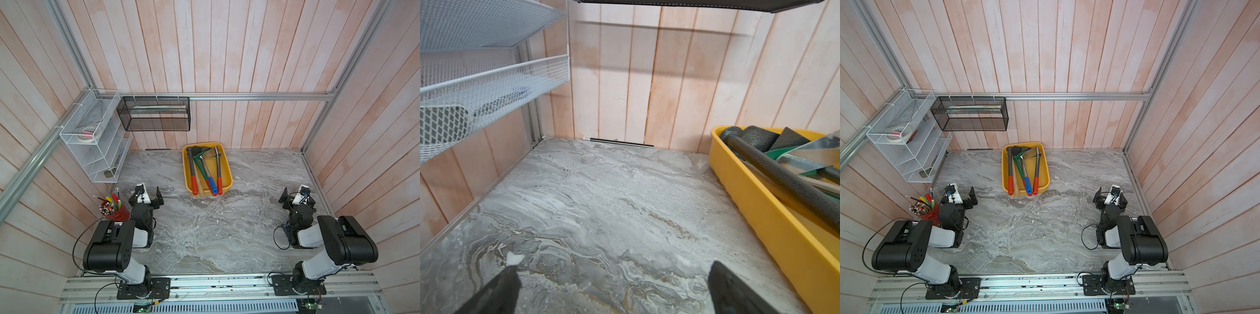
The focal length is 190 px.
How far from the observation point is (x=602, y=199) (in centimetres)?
30.9

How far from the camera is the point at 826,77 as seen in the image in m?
0.416

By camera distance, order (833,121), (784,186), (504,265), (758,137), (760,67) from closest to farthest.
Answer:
1. (504,265)
2. (784,186)
3. (758,137)
4. (760,67)
5. (833,121)

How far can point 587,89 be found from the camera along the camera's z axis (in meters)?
0.461

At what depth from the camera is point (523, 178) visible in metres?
0.333

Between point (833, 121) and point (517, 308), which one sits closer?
point (517, 308)

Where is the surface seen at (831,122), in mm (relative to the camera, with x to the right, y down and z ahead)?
(424, -70, 452)

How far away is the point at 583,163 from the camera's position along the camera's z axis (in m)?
0.391

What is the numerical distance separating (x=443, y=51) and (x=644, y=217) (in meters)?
0.319

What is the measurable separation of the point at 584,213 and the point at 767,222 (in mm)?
234

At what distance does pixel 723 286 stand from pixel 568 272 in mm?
180

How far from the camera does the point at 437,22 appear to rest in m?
0.181

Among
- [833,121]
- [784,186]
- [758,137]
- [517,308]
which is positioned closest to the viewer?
[517,308]

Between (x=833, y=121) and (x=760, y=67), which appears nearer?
(x=760, y=67)

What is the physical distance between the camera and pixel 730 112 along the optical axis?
0.462 meters

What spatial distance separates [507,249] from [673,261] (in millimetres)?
202

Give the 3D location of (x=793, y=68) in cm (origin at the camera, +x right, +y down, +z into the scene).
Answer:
(32.2, -16.4, 41.8)

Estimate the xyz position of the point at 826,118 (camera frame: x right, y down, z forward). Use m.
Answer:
(0.414, -0.076, 0.449)

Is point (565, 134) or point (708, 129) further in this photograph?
point (565, 134)

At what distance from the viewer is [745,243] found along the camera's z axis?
0.268m

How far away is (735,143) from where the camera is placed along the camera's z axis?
36.1 cm

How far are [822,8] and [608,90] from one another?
1.325 feet

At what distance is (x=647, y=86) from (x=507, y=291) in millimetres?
437
